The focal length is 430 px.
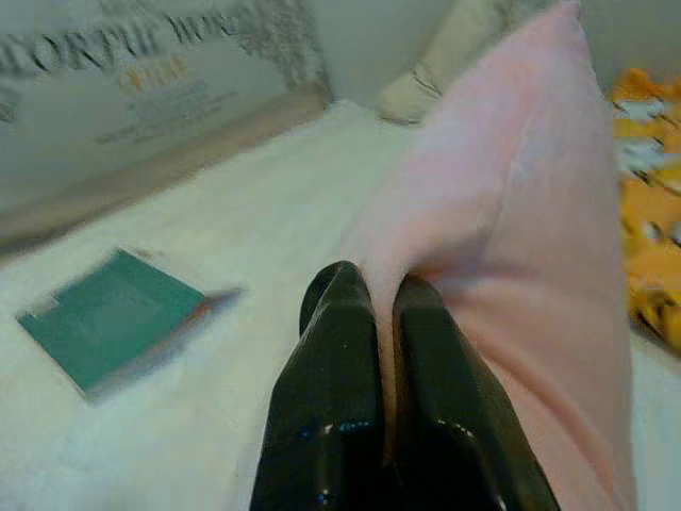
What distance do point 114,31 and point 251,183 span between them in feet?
1.311

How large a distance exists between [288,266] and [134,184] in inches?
19.76

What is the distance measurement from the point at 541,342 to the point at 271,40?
4.159 ft

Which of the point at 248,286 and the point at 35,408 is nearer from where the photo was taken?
the point at 35,408

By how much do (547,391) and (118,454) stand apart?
0.373m

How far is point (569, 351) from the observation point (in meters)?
0.115

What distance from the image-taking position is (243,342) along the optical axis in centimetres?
45.7

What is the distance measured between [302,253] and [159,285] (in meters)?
0.191

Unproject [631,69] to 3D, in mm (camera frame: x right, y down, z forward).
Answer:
(696, -443, 1030)

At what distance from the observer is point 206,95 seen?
40.44 inches

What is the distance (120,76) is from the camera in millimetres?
864

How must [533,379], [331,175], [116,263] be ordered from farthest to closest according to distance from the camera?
[331,175] → [116,263] → [533,379]

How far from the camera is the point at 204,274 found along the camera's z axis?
587mm

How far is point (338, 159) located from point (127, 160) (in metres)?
0.438

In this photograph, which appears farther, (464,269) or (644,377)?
(644,377)

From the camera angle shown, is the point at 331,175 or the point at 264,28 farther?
the point at 264,28

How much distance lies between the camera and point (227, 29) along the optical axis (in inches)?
42.02

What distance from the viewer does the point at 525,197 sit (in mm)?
125

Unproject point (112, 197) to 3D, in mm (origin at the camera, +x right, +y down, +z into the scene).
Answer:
(-452, -114, 859)

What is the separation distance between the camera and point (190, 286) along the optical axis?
544 millimetres

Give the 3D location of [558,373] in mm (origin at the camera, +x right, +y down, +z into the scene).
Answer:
(55, 30, 109)

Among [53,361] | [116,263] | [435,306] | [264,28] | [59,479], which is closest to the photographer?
[435,306]

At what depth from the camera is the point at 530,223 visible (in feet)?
0.404
